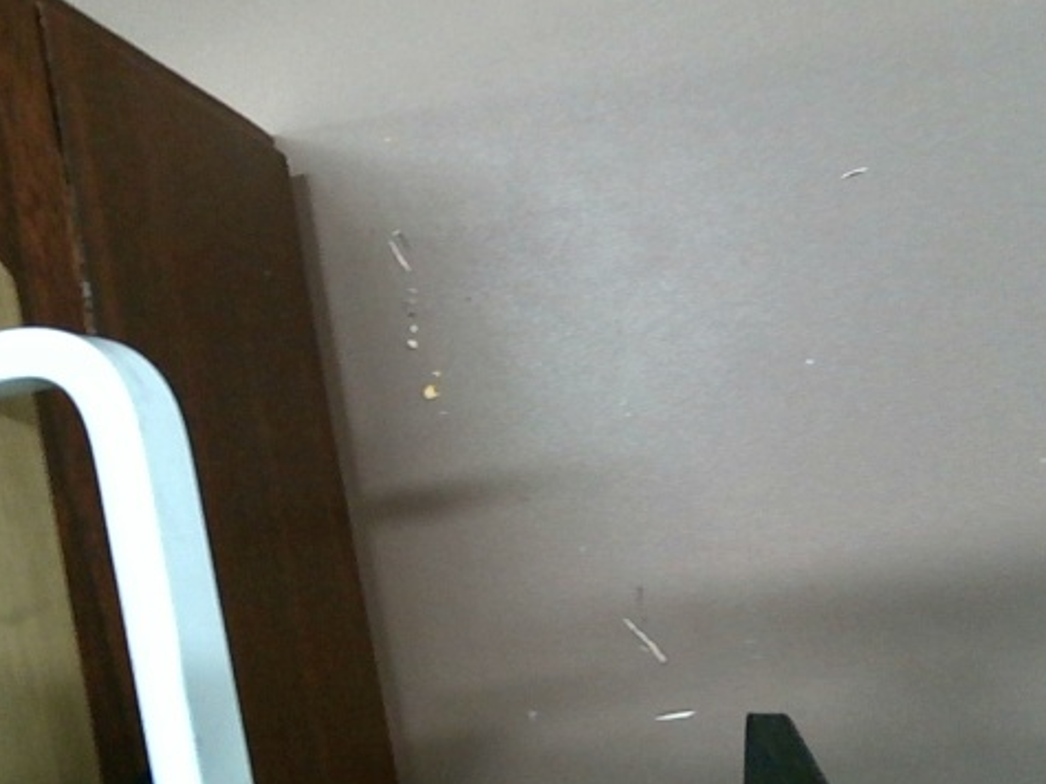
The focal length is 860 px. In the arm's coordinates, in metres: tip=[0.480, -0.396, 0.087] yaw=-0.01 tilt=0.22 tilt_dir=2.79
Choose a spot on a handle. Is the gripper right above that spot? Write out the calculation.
Handle: at (186, 694)
Going straight down, the gripper lands at: (578, 613)
Error right in the picture ≈ -0.030 m
Error up in the picture ≈ 0.024 m (measured parallel to the ground, though from here the point appears below the landing spot)
Picture right, in the arm's axes = (cos(yaw), sin(yaw)) = (cos(-0.01), sin(-0.01)) = (1.000, -0.010)
Picture up, in the arm's axes = (-sin(yaw), cos(yaw)) = (0.010, 1.000)
Move = error right × picture right + error up × picture up = -0.030 × (1.000, -0.010) + 0.024 × (0.010, 1.000) = (-0.030, 0.024) m
Goal = tip + move = (0.480, -0.396) + (-0.030, 0.024) = (0.450, -0.372) m
Distance to move = √((-0.030)² + 0.024²) = 0.038 m
Lined up (within 0.02 m)? 0.038 ≥ 0.02, so no
